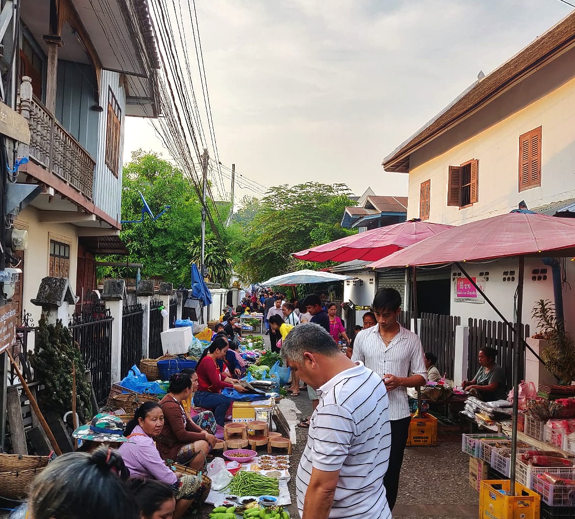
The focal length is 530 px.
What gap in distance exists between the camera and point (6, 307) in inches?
172

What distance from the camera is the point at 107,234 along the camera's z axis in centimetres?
1368

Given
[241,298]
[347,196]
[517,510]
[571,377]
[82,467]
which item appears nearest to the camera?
[82,467]

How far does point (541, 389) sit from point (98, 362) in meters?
6.37

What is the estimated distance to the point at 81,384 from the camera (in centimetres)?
611

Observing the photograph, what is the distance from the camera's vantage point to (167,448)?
5383 mm

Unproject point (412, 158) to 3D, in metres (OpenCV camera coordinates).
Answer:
(4.31, -3.46, 18.08)

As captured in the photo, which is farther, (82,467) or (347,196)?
(347,196)

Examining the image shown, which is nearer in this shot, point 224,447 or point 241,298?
point 224,447

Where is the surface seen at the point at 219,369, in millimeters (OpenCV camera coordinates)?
(-1146, 1874, 8926)

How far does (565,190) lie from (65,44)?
10.2 m

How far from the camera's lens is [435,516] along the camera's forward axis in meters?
5.08

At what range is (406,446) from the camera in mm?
7305

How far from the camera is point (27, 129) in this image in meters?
4.53

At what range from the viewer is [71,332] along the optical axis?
6586mm

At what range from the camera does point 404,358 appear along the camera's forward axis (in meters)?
4.51

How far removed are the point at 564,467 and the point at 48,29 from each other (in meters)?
10.6

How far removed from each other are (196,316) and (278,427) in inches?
413

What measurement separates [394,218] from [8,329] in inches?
849

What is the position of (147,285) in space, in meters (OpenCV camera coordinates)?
(-3.21, 0.60, 12.12)

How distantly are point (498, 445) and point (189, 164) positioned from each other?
9795mm

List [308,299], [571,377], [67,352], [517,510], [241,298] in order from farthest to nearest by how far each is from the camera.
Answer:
[241,298]
[308,299]
[571,377]
[67,352]
[517,510]

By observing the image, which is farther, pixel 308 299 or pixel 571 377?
pixel 308 299
